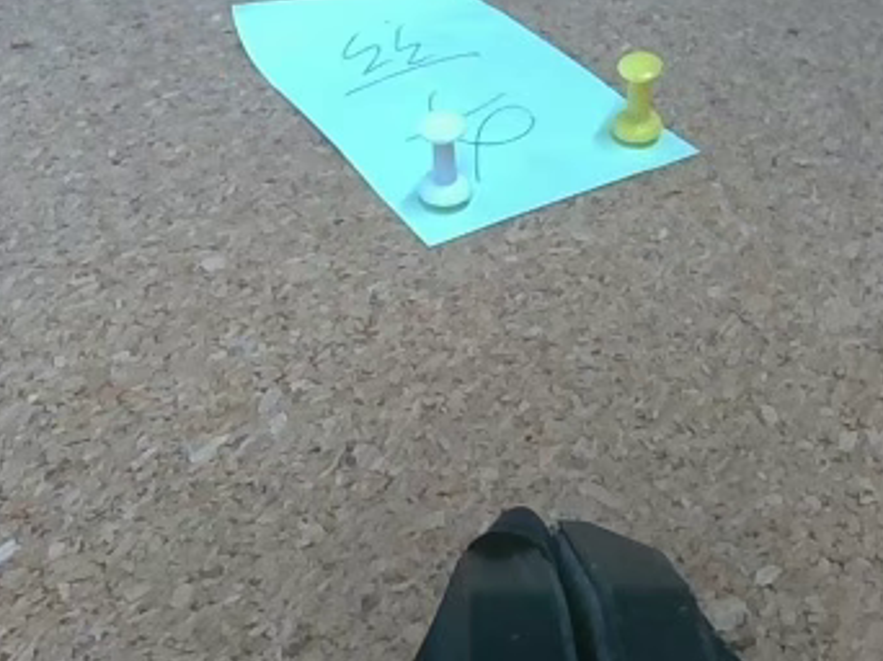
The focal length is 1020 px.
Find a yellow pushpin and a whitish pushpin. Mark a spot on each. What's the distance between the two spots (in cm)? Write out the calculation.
Yellow pushpin: pixel (636, 99), depth ~ 15.8 cm
Whitish pushpin: pixel (447, 161), depth ~ 15.5 cm
Difference in the image plane ~ 3.1 cm
Depth difference = 15.8 - 15.5 = 0.3 cm
Total distance = sqrt(difference in the image plane**2 + depth difference**2) = sqrt(3.1**2 + 0.3**2) = 3.1 cm
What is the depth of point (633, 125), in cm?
16.2
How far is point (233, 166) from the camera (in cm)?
15.7
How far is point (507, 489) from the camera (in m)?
0.11
